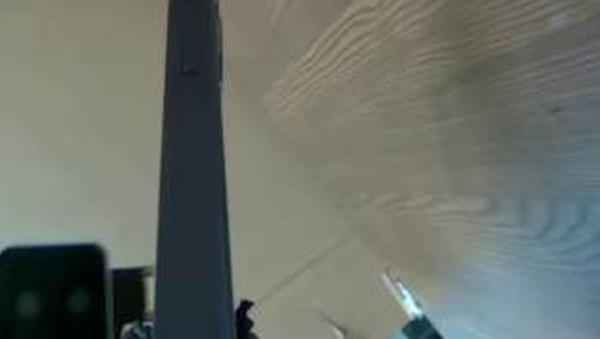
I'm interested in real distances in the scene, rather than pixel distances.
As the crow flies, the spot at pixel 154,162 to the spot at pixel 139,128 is 5.4 centimeters.
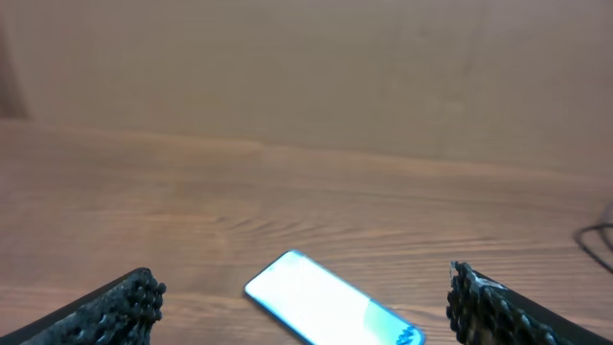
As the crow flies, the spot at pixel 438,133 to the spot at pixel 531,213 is 21.9 centimeters.
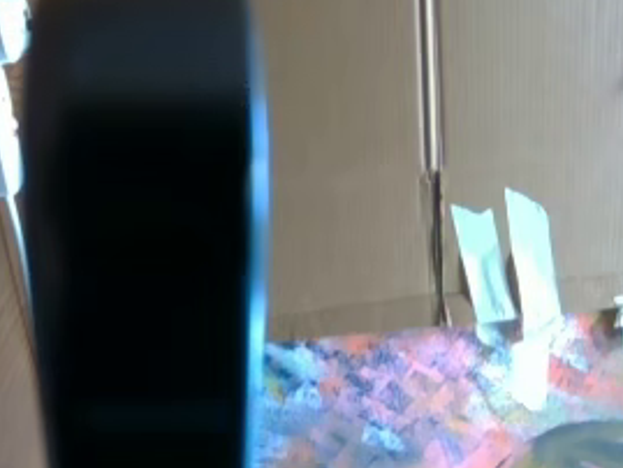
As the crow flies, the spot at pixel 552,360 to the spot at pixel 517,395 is 6.9 centimeters.
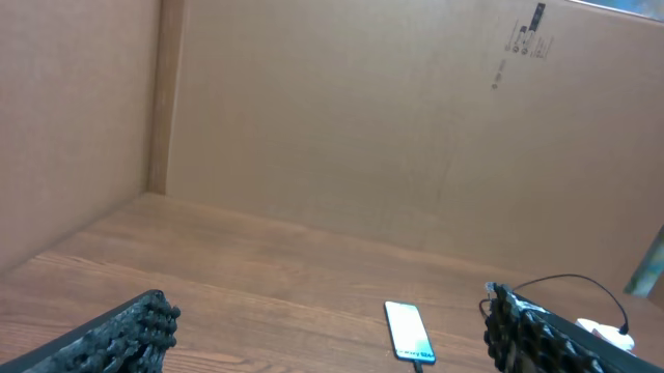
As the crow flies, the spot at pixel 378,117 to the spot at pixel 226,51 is 45.3 centimeters.
